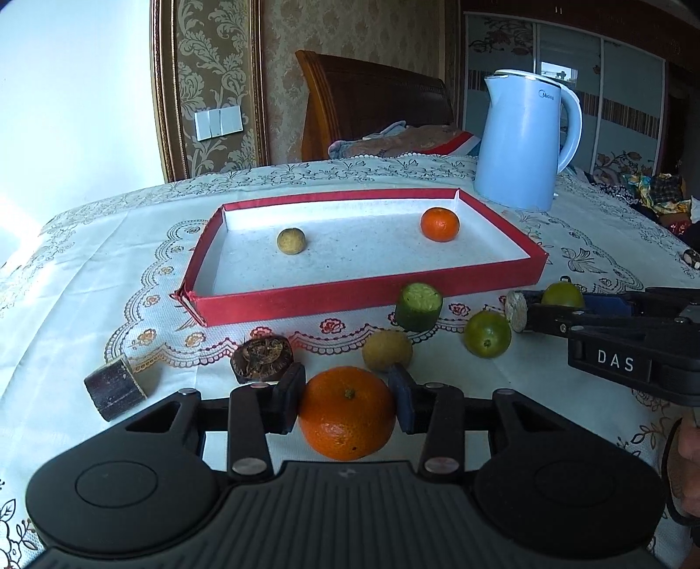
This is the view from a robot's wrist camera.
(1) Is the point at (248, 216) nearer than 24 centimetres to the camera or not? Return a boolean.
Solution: false
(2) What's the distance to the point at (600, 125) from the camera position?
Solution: 218.8 centimetres
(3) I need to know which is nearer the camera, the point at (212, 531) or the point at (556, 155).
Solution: the point at (212, 531)
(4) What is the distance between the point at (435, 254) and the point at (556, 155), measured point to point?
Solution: 33.9 centimetres
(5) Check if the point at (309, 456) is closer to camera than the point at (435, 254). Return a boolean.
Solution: true
